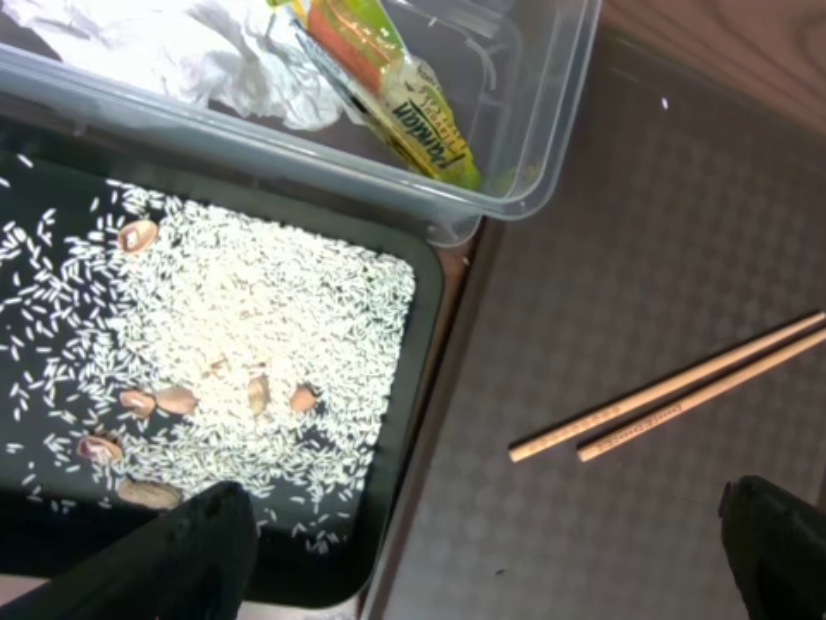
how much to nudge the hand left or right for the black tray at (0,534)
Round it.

Measured sideways from the fingers, the position of the black tray at (0,534) is 22 cm to the left.

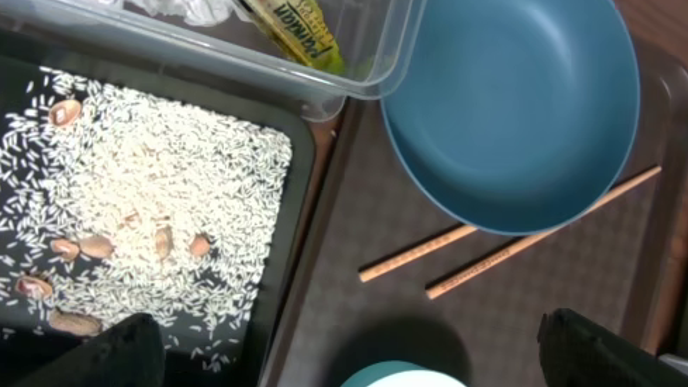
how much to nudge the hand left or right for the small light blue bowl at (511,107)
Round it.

Measured sideways from the fingers, the position of the small light blue bowl at (511,107) is 13 cm to the right.

